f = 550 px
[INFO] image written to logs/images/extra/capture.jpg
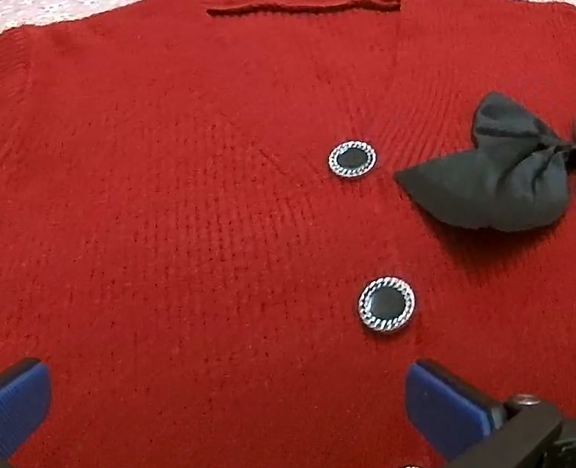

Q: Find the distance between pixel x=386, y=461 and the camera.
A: 184 mm
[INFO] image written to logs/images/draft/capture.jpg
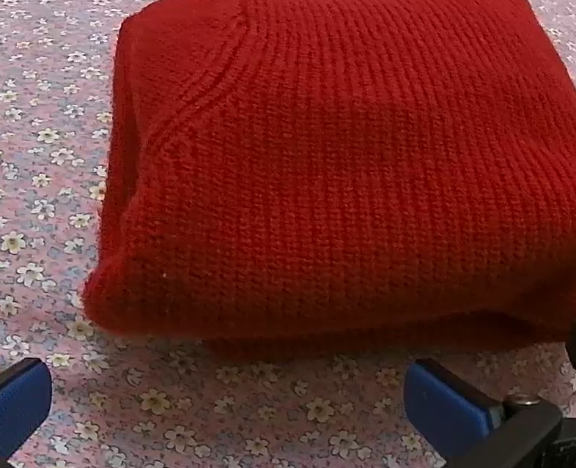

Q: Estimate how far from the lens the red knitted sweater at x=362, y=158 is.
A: 177 mm
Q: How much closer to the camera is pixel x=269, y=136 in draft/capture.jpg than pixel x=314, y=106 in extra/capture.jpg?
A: 101 mm
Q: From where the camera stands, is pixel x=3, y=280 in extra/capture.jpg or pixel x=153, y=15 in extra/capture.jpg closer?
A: pixel x=3, y=280 in extra/capture.jpg
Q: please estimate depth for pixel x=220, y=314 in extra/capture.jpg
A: 203 mm
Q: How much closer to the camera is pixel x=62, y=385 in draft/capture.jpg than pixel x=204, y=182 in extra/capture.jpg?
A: 44 mm
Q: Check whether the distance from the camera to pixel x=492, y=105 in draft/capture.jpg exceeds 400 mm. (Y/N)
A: N
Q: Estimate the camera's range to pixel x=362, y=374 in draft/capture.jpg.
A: 216 mm
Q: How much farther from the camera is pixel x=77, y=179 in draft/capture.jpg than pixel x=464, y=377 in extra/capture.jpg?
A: 55 mm
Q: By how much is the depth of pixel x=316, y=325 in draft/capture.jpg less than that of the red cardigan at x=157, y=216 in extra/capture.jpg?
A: 58 mm
